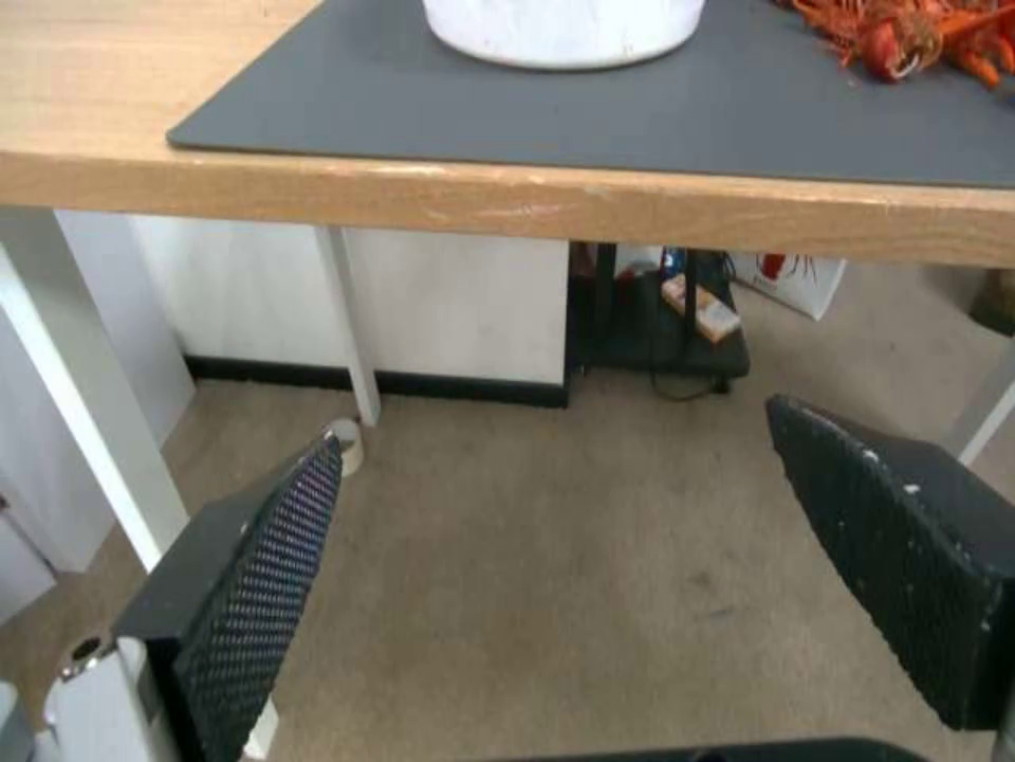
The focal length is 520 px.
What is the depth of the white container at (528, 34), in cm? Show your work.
Real size ~ 17.1 cm
Edges: (436, 34), (690, 34)
Size in pixels = 690 - 436 = 254 px
Distance = focal length * real size / size in pixels = 520 * 17.1 / 254 = 35.0 cm
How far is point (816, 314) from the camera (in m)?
1.39
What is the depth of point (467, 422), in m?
1.12
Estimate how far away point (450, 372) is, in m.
1.20
